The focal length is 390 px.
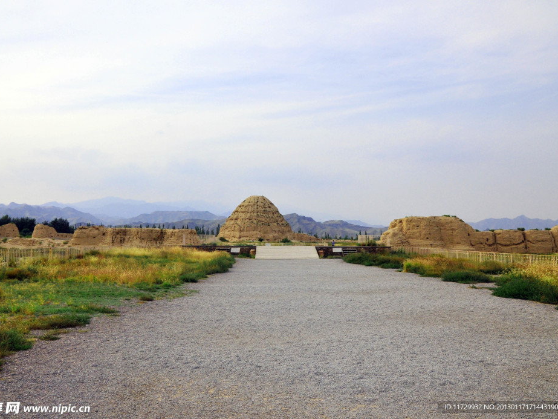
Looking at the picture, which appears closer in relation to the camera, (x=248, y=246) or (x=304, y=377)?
(x=304, y=377)

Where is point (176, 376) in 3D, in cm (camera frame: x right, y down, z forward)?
(-113, 183, 429)

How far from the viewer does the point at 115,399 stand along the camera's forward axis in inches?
143

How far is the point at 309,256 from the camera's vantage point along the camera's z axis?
104 feet

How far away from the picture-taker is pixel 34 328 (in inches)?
241

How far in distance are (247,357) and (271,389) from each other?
3.76ft

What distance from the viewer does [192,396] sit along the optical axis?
374cm

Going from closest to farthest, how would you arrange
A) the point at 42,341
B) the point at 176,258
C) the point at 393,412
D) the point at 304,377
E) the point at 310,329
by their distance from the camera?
the point at 393,412
the point at 304,377
the point at 42,341
the point at 310,329
the point at 176,258

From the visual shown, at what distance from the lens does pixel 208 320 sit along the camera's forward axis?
7.50m

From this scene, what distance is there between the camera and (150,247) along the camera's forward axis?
1388 inches

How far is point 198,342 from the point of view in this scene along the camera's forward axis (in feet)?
19.2

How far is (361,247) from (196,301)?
82.0 feet

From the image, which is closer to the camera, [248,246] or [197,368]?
[197,368]

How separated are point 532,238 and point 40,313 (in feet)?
132

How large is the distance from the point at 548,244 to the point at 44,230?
178 feet

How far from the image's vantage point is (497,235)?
3789cm

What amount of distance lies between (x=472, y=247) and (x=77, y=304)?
3702 centimetres

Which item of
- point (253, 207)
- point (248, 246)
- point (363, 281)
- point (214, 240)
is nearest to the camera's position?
point (363, 281)

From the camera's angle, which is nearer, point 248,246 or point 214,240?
point 248,246

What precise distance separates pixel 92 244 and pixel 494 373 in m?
41.1

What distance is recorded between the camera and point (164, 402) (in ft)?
11.8

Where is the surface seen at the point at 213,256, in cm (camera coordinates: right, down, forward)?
(-408, 290, 2412)

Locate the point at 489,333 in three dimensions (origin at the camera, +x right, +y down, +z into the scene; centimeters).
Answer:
(350, 206, 659)
